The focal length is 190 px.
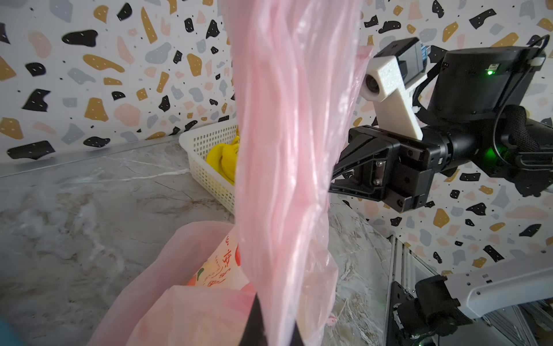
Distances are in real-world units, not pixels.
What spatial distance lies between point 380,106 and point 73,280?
17.88 inches

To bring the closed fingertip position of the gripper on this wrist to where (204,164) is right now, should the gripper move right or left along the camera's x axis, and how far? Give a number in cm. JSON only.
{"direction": "left", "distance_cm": 14.1}

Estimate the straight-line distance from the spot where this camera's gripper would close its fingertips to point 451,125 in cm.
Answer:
26.4

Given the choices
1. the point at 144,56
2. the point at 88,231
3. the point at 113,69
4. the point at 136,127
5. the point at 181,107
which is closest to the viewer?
the point at 88,231

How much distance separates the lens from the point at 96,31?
1.098 feet

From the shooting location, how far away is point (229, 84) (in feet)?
2.166

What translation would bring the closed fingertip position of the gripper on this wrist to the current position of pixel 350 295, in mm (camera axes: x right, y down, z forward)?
(187, 211, 373)

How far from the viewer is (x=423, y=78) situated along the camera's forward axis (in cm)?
17.9

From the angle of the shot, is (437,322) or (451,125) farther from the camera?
(437,322)

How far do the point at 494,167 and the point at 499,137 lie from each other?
3.1 cm

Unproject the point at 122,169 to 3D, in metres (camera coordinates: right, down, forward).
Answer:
(-0.329, -0.021, 0.423)

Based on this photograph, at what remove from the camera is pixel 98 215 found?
343 mm

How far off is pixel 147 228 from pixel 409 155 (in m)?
0.427

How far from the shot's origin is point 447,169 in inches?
9.22

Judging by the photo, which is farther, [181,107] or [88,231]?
[181,107]

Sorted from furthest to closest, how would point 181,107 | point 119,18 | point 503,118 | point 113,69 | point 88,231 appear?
point 181,107
point 113,69
point 119,18
point 88,231
point 503,118

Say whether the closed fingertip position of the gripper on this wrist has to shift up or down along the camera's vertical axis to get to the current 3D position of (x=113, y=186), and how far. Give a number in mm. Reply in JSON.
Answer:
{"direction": "up", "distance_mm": 38}

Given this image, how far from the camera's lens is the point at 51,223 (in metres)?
0.306

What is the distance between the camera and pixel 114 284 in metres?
0.291

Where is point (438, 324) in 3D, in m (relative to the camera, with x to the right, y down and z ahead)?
(0.342, 0.280, 0.399)

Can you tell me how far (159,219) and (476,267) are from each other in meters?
0.957

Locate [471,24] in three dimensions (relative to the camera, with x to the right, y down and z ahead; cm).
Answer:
(49.8, -36.7, 48.8)

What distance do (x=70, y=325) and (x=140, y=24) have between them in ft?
1.557

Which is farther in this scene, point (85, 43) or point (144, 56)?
point (144, 56)

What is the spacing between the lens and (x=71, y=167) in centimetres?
38.0

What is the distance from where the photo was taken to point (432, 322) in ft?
1.347

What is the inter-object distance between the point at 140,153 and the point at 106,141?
0.254ft
